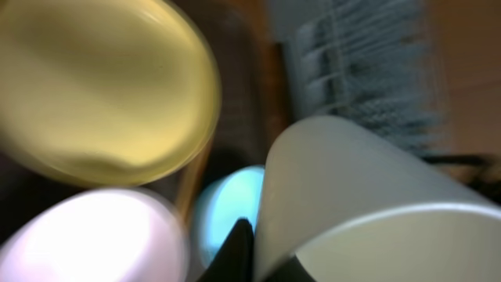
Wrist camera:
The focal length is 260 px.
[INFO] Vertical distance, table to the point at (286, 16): 33 millimeters.
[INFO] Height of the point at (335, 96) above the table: 77 millimeters.
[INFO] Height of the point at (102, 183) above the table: 19 millimeters.
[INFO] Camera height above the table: 256 millimeters.
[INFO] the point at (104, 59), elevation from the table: 0 millimeters.
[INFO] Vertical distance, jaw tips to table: 182 millimeters.
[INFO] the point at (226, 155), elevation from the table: 0 millimeters.
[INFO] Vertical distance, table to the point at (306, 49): 55 millimeters.
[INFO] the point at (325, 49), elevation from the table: 78 millimeters.
